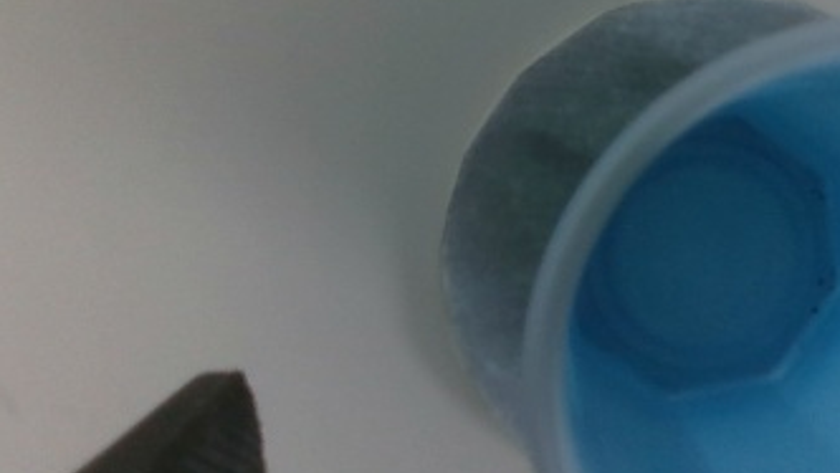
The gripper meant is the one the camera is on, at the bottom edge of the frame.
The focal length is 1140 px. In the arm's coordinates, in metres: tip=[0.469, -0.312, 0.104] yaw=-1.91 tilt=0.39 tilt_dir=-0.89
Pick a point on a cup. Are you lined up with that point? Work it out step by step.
Cup: at (788, 196)
Going straight down, the gripper lands at: (528, 343)
Gap right in the picture ≈ 0.046 m
Gap up in the picture ≈ 0.020 m
Picture right, in the arm's axes = (cos(yaw), sin(yaw)) = (cos(-1.91), sin(-1.91)) = (-0.333, -0.943)
Picture up, in the arm's axes = (-sin(yaw), cos(yaw)) = (0.943, -0.333)
Move = gap right × picture right + gap up × picture up = 0.046 × (-0.333, -0.943) + 0.020 × (0.943, -0.333) = (0.004, -0.050) m
Target = tip + move = (0.469, -0.312) + (0.004, -0.050) = (0.473, -0.362) m
Distance to move = √(0.004² + (-0.050)²) = 0.050 m
Lined up (within 0.02 m)? 0.050 ≥ 0.02, so no
